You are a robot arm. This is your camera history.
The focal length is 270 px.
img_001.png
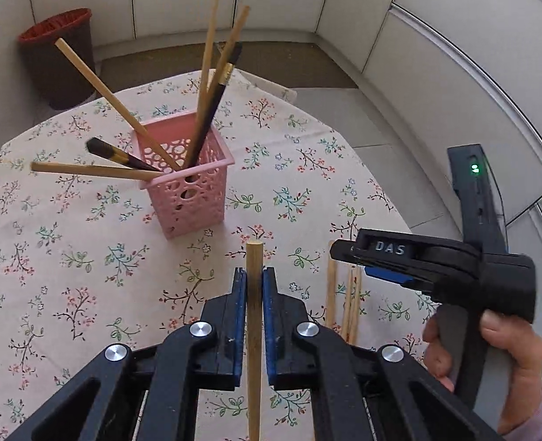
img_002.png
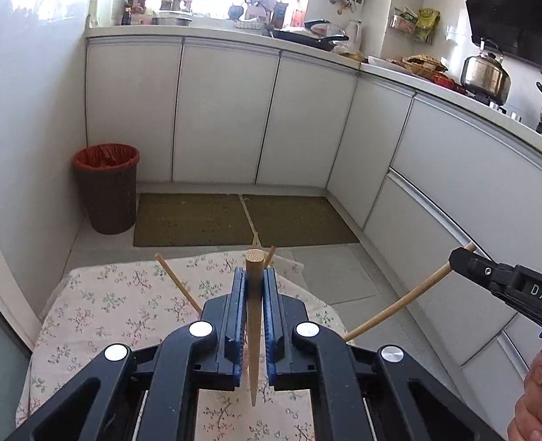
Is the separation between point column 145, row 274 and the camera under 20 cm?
nope

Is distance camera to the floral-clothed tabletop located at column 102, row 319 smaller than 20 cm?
nope

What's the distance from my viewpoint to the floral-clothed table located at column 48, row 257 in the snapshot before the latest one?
23 cm or so.

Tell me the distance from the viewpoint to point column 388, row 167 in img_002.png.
Approximately 100 cm.

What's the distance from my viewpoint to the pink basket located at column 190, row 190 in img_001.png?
22 cm from the camera.

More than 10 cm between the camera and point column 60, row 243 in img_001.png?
yep

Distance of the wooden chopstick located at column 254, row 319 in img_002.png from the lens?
12 cm.

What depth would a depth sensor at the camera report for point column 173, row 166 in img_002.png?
Approximately 115 cm.

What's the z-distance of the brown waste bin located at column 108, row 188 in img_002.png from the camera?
The camera is 83 cm from the brown waste bin located at column 108, row 188 in img_002.png.

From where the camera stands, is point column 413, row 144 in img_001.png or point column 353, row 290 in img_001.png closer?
It looks like point column 353, row 290 in img_001.png is nearer.

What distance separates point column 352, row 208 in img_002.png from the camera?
Somewhere near 125 cm.

